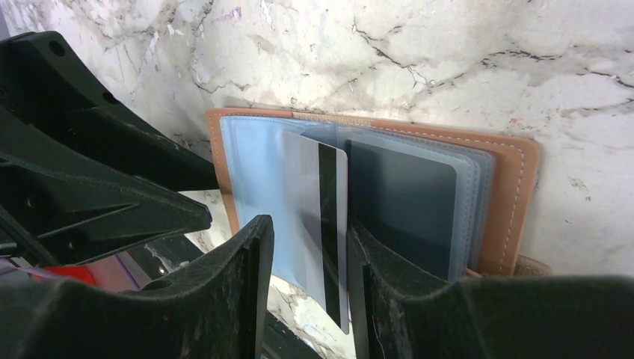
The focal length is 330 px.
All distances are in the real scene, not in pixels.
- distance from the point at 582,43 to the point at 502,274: 0.076 metres.
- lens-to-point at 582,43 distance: 0.085 metres.
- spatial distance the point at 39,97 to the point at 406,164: 0.188 metres.
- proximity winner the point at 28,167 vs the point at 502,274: The point at 502,274.
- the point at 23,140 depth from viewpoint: 0.138 metres.
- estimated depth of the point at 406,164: 0.115 metres.
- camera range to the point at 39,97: 0.167 metres.
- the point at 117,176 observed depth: 0.156 metres.
